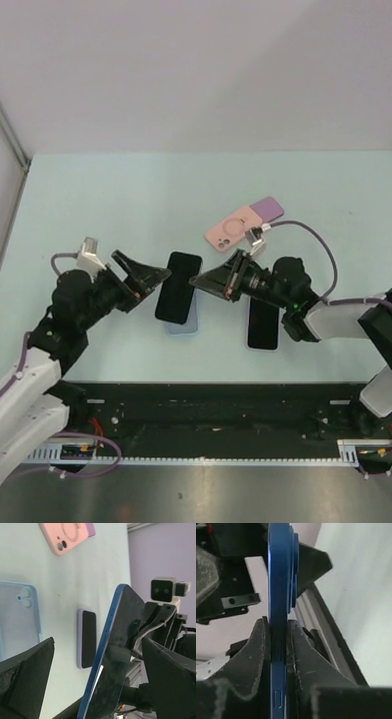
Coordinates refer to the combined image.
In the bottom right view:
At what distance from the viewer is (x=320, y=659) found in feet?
0.32

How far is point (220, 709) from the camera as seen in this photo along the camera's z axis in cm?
3.4

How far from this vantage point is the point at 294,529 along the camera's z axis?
68.4 centimetres

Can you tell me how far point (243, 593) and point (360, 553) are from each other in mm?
246

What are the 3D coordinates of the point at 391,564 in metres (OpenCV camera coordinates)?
(0.119, -0.069, 0.377)

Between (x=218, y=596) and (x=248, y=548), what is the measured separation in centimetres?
5.9

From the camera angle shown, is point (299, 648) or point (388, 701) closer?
point (388, 701)

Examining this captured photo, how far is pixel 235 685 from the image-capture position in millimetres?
76

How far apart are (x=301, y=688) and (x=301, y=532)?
655 mm

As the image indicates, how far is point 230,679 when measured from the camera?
0.266ft

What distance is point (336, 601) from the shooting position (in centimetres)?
52.3

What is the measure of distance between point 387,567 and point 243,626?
1.620 ft

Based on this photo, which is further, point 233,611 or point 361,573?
point 361,573

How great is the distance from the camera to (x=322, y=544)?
2.055ft

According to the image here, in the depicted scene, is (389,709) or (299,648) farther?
(299,648)

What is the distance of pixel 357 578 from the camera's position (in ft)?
1.50

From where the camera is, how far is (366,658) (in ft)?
1.34

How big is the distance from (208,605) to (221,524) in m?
0.08

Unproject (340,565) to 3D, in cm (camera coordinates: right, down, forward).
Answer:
(7.9, -9.5, 52.3)

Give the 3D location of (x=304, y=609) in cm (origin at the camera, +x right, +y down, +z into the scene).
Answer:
(2.2, -2.5, 66.4)

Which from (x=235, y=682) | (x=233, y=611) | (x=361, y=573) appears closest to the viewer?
(x=235, y=682)

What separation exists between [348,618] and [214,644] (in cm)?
46.0

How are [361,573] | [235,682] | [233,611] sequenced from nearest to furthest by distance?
[235,682] < [233,611] < [361,573]
